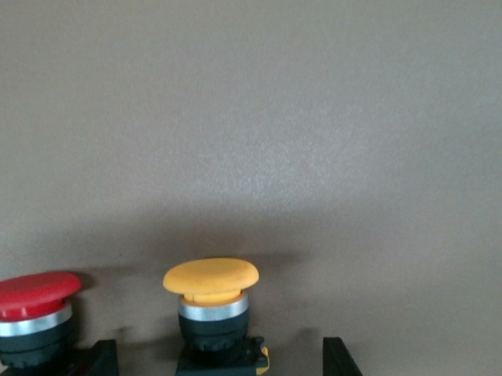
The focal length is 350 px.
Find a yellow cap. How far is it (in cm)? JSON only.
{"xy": [211, 279], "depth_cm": 14.1}
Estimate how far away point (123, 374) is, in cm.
16.7
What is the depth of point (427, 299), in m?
0.168
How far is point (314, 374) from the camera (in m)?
0.169
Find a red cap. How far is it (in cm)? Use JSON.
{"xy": [27, 294], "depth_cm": 13.9}
